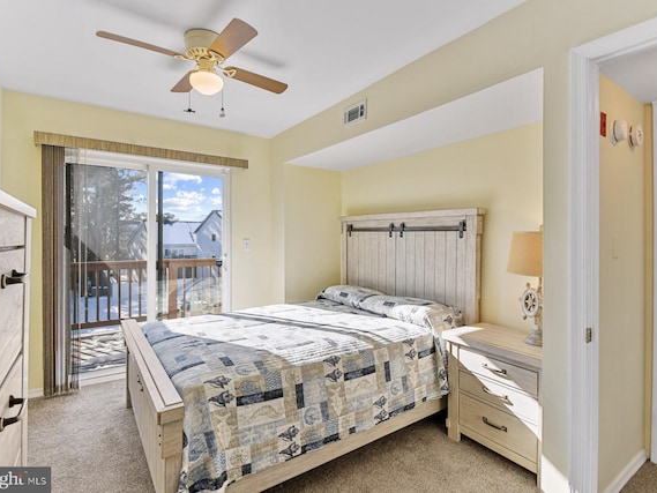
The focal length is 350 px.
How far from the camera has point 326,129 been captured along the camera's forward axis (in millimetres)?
3309

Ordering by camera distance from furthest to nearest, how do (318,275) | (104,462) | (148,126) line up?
(318,275) → (148,126) → (104,462)

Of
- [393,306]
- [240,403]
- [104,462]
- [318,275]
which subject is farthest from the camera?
[318,275]

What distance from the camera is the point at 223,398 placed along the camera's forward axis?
1.66 metres

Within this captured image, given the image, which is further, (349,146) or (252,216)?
(252,216)

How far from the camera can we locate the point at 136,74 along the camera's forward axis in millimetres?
2683

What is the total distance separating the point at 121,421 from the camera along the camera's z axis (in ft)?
8.84

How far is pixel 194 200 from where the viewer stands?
3.91 m

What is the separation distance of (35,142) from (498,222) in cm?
381

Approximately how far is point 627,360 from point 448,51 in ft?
6.88

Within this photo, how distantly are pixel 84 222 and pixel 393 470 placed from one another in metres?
3.23

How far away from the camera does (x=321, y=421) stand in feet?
6.27

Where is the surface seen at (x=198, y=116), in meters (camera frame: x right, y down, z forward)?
(-1.28, -1.29, 3.55)

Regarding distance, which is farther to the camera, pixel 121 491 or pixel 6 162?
pixel 6 162

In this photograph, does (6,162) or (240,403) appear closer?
(240,403)

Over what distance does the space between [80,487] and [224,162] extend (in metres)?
2.93

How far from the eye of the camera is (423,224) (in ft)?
10.4

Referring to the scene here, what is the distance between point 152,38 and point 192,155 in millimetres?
1560

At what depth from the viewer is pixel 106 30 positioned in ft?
7.01

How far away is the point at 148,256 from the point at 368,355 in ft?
8.57

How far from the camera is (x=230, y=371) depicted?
1776 millimetres

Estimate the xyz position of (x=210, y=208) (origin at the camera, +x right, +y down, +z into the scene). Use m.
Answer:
(-1.31, -0.42, 4.00)

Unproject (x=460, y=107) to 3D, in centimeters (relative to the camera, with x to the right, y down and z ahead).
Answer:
(84, -89, 224)
